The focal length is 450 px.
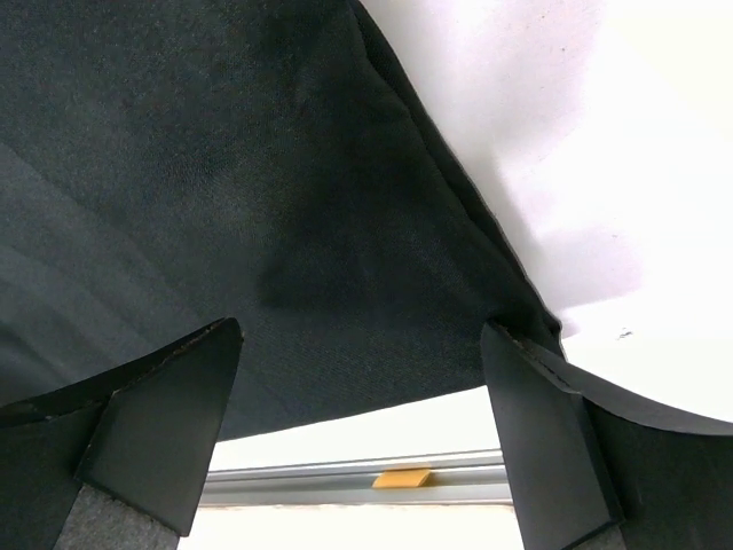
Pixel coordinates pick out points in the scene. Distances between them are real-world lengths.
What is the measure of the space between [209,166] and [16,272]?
12.1cm

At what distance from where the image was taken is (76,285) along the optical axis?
18.4 cm

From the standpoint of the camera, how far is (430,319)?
14.6 centimetres

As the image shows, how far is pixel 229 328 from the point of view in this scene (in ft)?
0.462

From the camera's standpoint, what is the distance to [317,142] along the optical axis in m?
0.118

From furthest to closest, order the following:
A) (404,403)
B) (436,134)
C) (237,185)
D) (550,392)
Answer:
(404,403)
(237,185)
(436,134)
(550,392)

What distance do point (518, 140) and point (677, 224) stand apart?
0.152 feet

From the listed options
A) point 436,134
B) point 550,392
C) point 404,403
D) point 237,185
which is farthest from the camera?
point 404,403

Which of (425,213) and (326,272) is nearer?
(425,213)

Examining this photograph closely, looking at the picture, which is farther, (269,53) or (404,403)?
(404,403)

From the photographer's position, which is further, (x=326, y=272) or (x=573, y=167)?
(x=326, y=272)

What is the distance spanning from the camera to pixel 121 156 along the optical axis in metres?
0.135

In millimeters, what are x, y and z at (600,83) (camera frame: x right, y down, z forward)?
(48, -40, 94)

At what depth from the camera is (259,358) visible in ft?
0.603

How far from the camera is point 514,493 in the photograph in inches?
4.47

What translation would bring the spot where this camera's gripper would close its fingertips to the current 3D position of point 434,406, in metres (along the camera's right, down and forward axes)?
(0.031, 0.038, 0.043)

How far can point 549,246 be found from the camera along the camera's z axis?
12.5 centimetres

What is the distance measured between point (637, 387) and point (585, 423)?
0.100 meters

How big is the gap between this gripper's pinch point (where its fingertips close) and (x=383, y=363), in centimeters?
2.4

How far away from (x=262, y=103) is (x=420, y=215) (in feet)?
0.166

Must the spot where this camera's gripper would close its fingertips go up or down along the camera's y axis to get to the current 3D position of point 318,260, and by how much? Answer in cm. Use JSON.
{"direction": "up", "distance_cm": 2.3}

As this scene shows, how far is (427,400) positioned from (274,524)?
0.776 ft

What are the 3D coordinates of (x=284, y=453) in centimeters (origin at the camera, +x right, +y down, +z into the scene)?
(-5.4, 10.7, 26.4)

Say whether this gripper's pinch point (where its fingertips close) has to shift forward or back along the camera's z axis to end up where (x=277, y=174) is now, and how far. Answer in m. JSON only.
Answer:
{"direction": "back", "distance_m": 0.023}

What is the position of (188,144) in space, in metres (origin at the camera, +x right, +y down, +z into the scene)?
(-0.054, -0.036, 0.128)

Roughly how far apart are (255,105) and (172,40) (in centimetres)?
2.5

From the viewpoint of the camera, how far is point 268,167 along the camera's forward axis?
0.126 metres
